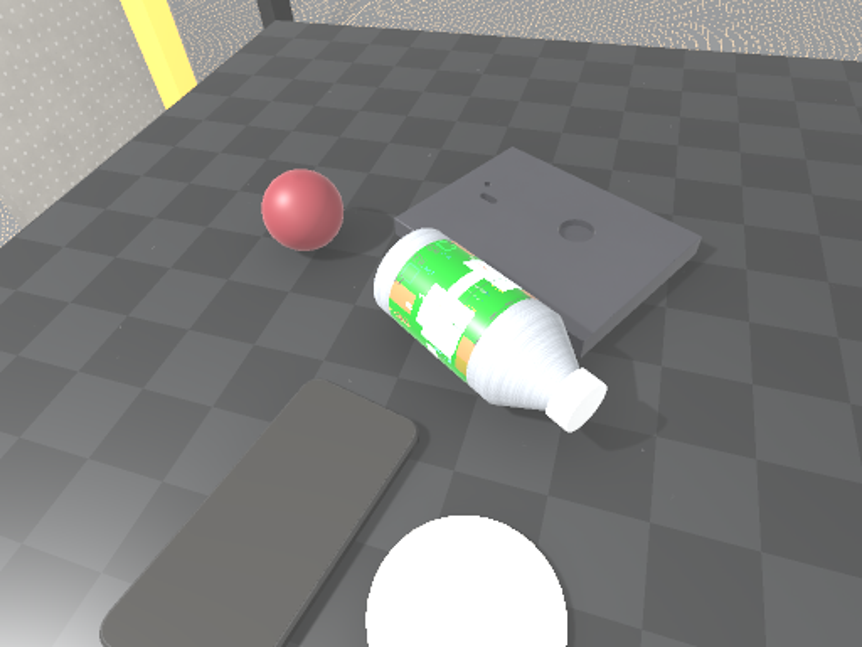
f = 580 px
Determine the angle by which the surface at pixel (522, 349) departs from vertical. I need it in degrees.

about 51°

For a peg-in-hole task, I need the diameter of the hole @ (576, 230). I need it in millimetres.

about 25 millimetres

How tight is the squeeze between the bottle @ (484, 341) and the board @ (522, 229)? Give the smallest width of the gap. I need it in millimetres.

about 11 millimetres

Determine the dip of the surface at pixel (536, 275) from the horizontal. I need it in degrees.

about 0°

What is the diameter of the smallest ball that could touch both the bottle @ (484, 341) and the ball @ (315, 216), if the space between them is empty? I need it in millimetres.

about 76 millimetres

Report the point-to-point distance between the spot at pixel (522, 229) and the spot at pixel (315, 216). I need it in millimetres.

about 142 millimetres

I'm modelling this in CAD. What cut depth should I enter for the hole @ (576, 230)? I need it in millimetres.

about 5 millimetres

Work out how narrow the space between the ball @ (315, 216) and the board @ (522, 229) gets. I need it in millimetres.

about 36 millimetres

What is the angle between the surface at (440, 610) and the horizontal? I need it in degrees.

about 0°

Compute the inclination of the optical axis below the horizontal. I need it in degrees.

about 48°

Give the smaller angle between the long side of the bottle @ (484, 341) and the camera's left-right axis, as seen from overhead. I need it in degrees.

about 50°

